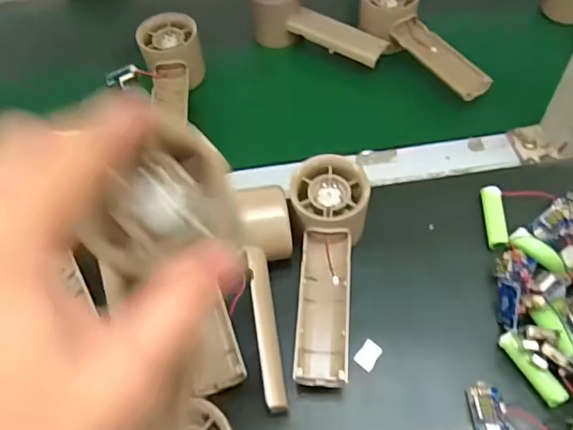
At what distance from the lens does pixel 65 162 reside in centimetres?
14.4

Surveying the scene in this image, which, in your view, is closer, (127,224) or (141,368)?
(141,368)

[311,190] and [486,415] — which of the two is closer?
[486,415]

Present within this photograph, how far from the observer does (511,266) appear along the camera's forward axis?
35.8 cm

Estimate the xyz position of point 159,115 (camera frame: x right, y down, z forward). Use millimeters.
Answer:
(-46, -36, 181)

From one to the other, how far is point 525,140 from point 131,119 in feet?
1.20

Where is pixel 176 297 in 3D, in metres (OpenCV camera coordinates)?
(-0.035, 0.026, 0.158)

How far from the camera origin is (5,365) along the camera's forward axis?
0.12 m

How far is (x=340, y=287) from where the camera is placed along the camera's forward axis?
1.112 feet

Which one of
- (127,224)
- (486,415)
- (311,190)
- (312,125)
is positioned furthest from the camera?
(312,125)

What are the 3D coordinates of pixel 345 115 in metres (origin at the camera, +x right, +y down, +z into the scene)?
(0.072, -0.123, 0.615)

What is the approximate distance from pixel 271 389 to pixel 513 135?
11.74 inches

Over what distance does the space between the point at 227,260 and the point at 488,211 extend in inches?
10.89

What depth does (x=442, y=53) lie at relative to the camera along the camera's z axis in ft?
1.54

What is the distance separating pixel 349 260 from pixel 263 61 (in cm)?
31.7

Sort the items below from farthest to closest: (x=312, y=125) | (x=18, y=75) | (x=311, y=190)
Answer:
(x=18, y=75)
(x=312, y=125)
(x=311, y=190)

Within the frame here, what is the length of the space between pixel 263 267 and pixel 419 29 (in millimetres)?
294

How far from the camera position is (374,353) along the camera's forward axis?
0.35 metres

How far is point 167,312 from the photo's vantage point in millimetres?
154

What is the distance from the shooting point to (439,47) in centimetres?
47.4

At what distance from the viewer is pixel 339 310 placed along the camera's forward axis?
33.2 centimetres

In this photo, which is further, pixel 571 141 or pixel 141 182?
pixel 571 141
